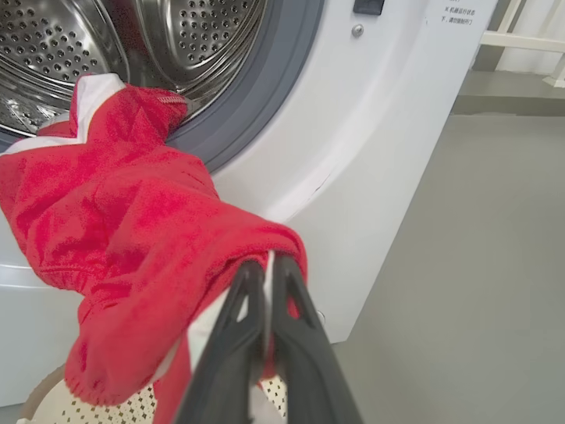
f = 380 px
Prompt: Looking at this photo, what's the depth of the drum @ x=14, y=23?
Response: approximately 50.4 cm

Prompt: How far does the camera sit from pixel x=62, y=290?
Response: approximately 32.8 cm

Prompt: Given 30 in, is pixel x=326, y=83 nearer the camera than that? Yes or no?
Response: yes

